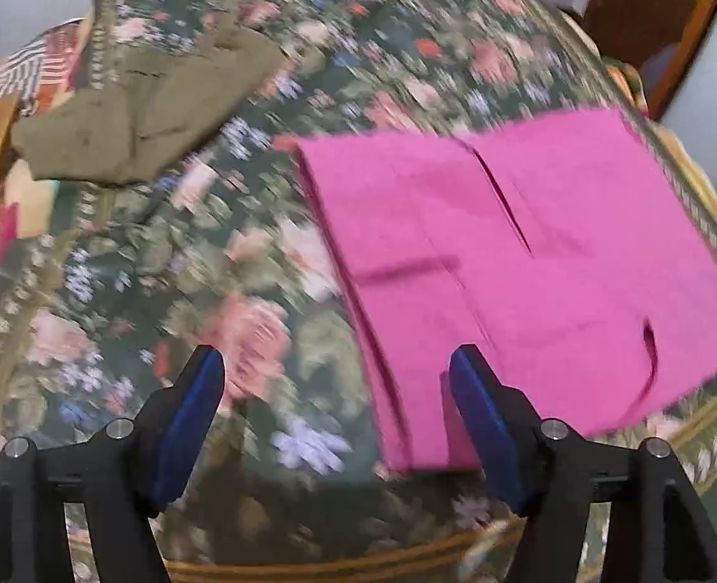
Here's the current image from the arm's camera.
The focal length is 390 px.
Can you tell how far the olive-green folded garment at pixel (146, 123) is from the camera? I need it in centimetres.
35.8
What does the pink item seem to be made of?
Fabric
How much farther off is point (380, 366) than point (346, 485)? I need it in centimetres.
2.6
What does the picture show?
A gripper with two dark jaws is over a dark green floral cloth on which a folded pink cloth and an olive-green cloth are lying.
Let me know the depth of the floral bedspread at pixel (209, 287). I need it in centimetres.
21.0
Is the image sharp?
No, it's somewhat blurry
